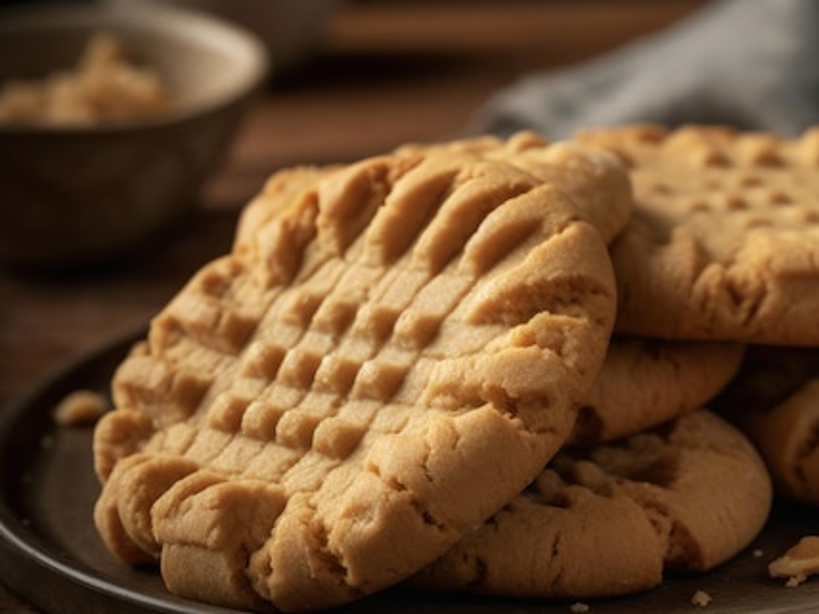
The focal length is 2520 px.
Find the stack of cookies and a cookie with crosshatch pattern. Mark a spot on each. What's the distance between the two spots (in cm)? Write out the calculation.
Stack of cookies: pixel (601, 370), depth ≈ 33.5 cm
Cookie with crosshatch pattern: pixel (354, 383), depth ≈ 32.3 cm
Gap across the image ≈ 3.2 cm
Depth gap = 33.5 - 32.3 = 1.2 cm
Distance = √(gap across the image² + depth gap²) = √(3.2² + 1.2²) = 3.4 cm
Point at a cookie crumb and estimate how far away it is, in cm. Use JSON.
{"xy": [806, 559], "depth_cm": 32.5}
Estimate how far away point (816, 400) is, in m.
0.35
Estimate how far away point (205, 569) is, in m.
0.31
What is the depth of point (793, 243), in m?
0.34
